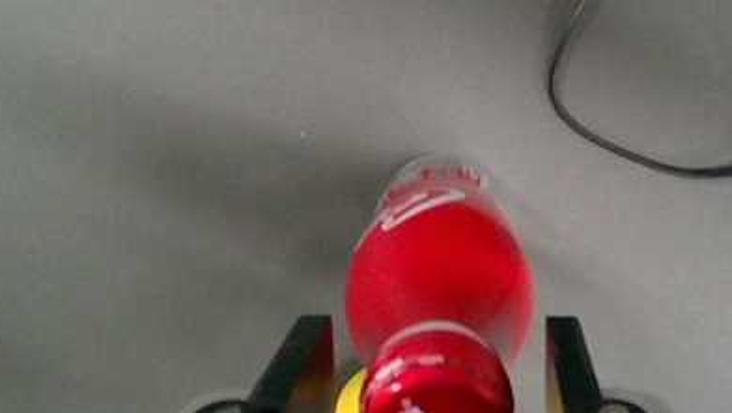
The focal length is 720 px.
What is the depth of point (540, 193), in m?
0.301
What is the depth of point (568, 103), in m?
0.300
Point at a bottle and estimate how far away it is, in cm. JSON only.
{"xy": [437, 283], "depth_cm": 15.8}
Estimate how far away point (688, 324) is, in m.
0.308
